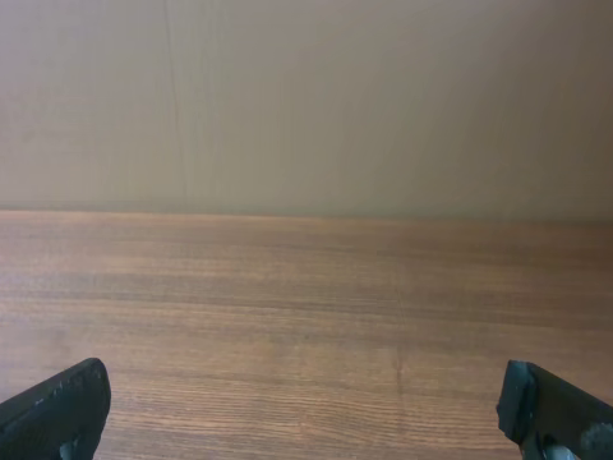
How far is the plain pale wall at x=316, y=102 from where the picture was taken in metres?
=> 0.579 m
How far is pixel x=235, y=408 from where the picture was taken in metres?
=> 0.314 m
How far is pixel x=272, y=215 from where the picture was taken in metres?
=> 0.652 m
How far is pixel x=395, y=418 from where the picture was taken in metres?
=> 0.305 m
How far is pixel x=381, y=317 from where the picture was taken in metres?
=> 0.413 m
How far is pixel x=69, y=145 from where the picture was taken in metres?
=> 0.627 m
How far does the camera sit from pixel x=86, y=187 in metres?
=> 0.655 m
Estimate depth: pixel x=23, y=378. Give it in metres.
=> 0.341 m
